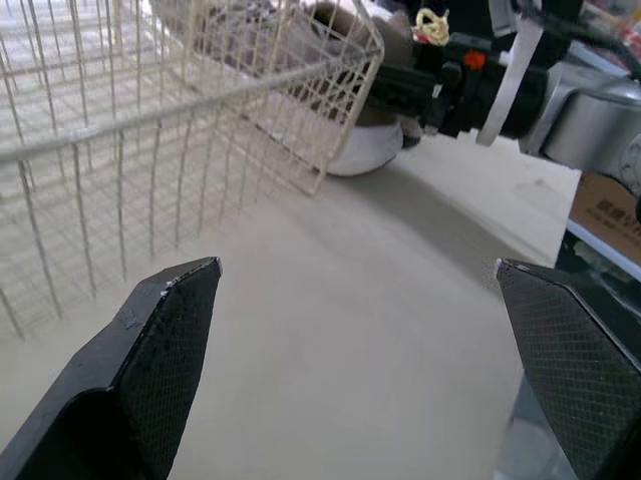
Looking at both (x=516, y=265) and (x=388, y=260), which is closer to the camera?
(x=516, y=265)

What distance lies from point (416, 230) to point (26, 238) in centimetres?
23.8

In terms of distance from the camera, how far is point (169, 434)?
0.234 ft

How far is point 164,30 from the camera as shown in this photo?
0.961 feet

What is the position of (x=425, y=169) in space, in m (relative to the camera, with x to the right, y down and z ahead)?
(0.095, -0.064, 0.356)

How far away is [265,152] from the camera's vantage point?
289 millimetres

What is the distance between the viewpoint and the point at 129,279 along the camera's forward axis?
195 mm

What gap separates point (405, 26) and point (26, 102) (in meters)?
0.245

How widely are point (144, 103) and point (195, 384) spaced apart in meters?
0.256

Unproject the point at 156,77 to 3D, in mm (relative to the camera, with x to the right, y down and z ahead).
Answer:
(-126, -126, 304)

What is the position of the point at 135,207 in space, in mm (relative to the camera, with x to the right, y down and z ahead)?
(-105, -18, 224)

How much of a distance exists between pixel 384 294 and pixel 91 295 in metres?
0.157

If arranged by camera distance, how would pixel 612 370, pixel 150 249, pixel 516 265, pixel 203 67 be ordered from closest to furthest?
pixel 612 370 < pixel 516 265 < pixel 150 249 < pixel 203 67

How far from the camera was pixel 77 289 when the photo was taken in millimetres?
183

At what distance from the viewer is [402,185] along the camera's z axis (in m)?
0.327

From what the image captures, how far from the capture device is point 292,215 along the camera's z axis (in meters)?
0.262

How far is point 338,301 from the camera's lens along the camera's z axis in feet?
0.743

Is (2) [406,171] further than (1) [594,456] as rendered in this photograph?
Yes

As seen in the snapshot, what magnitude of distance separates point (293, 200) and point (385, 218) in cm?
7.0

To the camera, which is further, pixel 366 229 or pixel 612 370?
pixel 366 229

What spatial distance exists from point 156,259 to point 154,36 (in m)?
0.203

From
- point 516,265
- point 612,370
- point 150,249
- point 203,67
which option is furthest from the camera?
point 203,67

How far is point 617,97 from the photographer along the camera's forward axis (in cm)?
23.3
